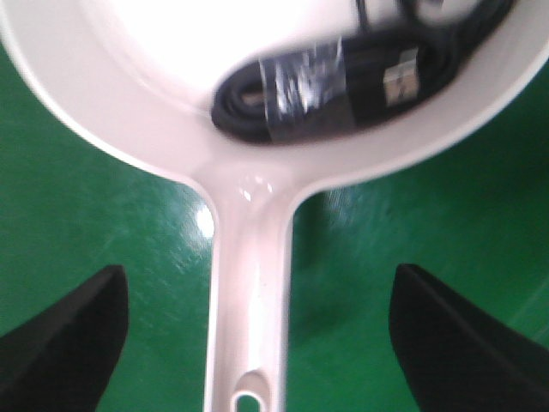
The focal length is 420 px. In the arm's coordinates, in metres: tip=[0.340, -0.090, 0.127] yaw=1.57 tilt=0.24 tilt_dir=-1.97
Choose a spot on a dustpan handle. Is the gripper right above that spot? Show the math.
Dustpan handle: at (250, 292)
Spot straight below the gripper: (282, 245)
Gap right in the image ≈ -0.011 m
Gap up in the image ≈ -0.020 m
Image right, in the arm's axes = (cos(yaw), sin(yaw)) = (cos(1.57), sin(1.57)) = (0.001, 1.000)
Image up, in the arm's axes = (-sin(yaw), cos(yaw)) = (-1.000, 0.001)
Move = gap right × image right + gap up × image up = -0.011 × (0.001, 1.000) + (-0.020) × (-1.000, 0.001) = (0.020, -0.011) m
Target = tip + move = (0.340, -0.090) + (0.020, -0.011) = (0.360, -0.101) m
Length of the move = √(0.020² + (-0.011)²) = 0.023 m
Lined up (within 0.02 m)? 0.023 ≥ 0.02, so no
